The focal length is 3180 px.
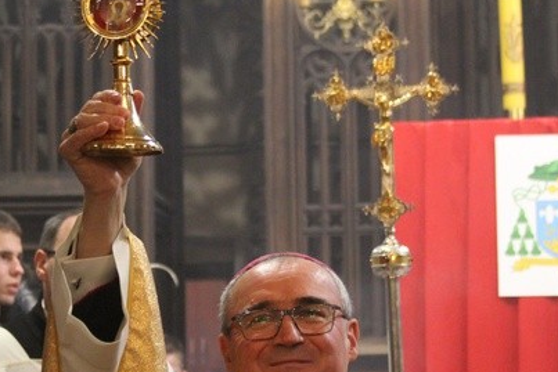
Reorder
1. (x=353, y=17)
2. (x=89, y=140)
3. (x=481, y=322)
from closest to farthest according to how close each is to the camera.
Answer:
(x=89, y=140)
(x=481, y=322)
(x=353, y=17)

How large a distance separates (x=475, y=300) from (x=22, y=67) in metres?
6.26

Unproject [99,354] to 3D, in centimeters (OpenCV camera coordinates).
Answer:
(-25, 24, 450)

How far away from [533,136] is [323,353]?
7586 mm

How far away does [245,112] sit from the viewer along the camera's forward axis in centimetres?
2032

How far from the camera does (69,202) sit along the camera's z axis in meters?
17.9

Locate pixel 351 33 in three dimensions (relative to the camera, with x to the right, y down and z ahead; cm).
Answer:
(39, -83, 1741)

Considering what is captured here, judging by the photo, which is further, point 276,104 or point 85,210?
point 276,104

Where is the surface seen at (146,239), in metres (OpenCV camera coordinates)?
(-0.74, 0.30, 17.74)

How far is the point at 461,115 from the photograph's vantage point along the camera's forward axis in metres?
19.6

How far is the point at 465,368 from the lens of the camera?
12311 millimetres

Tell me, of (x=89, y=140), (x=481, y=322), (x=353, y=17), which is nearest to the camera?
(x=89, y=140)

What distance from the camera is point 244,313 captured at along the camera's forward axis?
16.1ft

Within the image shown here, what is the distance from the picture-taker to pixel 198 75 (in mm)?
20382

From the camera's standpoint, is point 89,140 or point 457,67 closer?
point 89,140

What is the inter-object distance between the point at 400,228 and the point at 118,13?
8259mm

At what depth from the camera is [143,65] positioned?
17.5 m

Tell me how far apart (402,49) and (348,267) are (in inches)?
47.5

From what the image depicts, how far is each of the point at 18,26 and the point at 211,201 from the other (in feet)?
8.58

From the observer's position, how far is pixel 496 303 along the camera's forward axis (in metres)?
12.4

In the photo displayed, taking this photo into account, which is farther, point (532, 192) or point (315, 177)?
point (315, 177)

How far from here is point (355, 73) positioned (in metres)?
17.3

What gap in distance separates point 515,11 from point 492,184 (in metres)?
0.83
